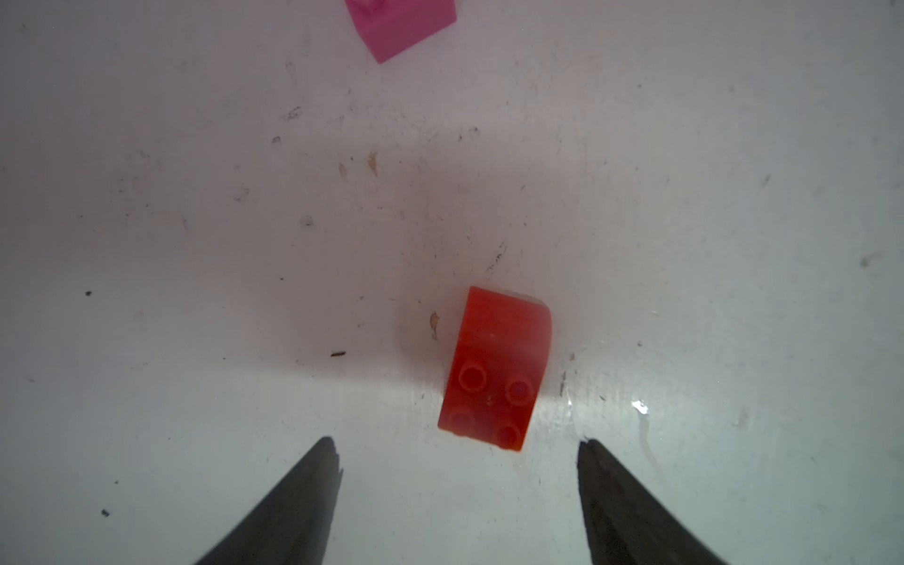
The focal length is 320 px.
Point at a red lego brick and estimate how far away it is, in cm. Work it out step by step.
Position in the image: (500, 358)
Endpoints: (453, 359), (542, 380)
Size in pixels = sqrt((542 - 453)^2 + (380 - 359)^2) = 91 px
Physical size ≈ 3.0 cm
Distance from the camera = focal length * physical size / size in pixels = 320 * 3.0 / 91 = 10.5 cm
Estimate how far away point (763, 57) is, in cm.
10.3
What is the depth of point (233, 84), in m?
0.120
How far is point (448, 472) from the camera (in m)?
0.138
